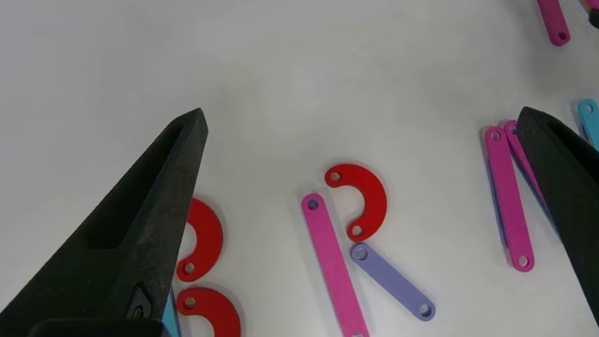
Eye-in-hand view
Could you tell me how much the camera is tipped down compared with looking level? 81 deg
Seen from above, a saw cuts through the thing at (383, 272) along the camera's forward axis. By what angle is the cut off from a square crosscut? 42 deg
